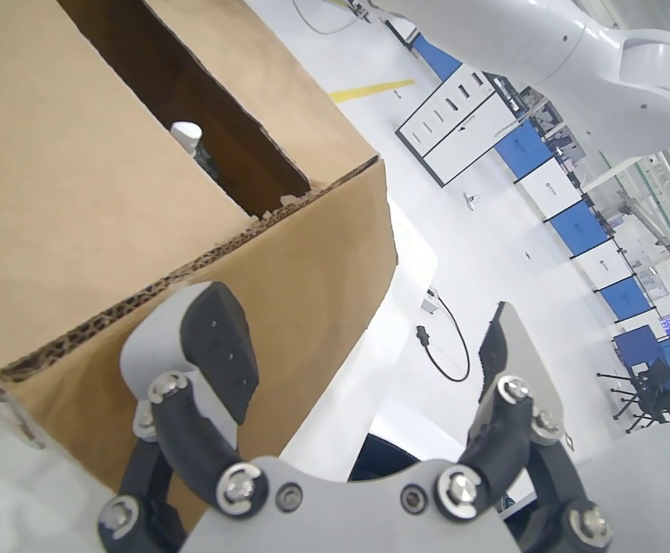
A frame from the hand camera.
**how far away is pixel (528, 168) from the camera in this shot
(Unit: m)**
4.492 meters

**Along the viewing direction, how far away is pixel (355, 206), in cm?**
24.3 centimeters

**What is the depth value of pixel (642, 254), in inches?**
180.4 inches

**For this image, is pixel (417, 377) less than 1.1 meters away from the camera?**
nope

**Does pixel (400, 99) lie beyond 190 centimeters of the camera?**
yep

